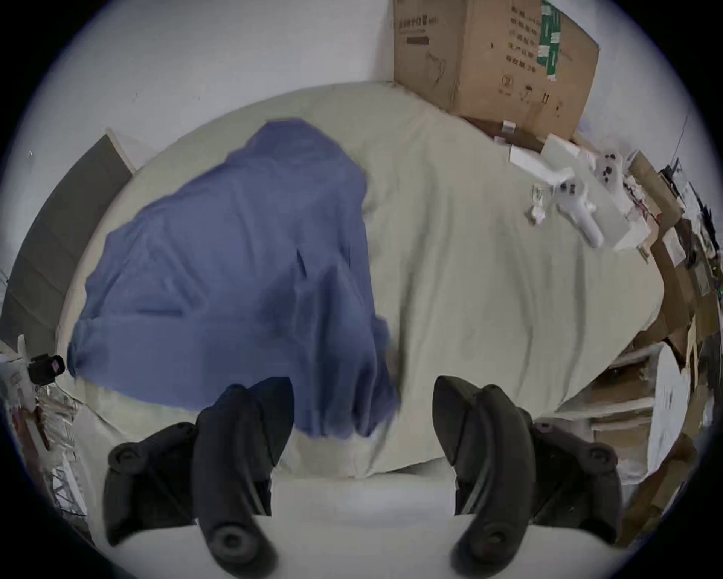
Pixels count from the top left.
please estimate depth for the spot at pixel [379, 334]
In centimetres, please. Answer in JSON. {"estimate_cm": 16.5}
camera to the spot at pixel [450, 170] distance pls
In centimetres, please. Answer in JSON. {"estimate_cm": 26.2}
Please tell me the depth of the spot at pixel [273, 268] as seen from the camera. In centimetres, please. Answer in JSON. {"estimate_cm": 22.0}
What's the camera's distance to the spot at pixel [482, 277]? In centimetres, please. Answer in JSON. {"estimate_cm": 18.1}
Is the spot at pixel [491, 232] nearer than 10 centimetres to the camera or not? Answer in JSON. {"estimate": false}
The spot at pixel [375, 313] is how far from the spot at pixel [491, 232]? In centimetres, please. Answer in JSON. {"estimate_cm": 16.3}
